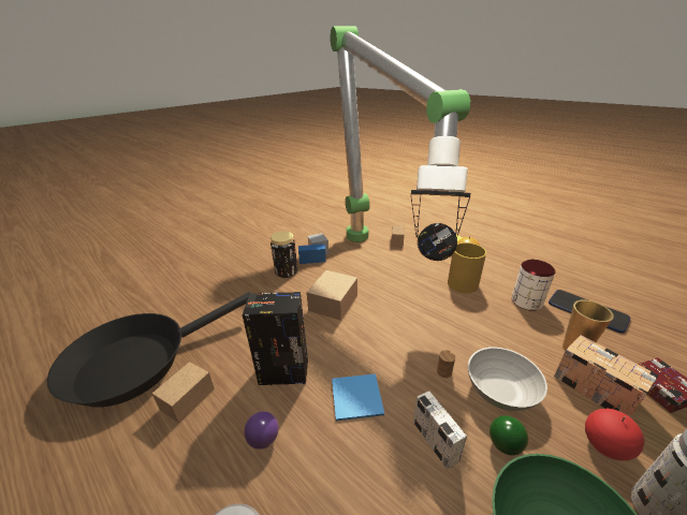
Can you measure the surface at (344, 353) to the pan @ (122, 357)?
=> 0.481 m
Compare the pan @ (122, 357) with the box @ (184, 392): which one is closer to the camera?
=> The box
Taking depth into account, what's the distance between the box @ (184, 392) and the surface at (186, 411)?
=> 0.040 m
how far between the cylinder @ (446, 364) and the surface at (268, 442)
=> 0.351 m
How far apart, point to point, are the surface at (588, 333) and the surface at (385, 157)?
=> 1.614 m
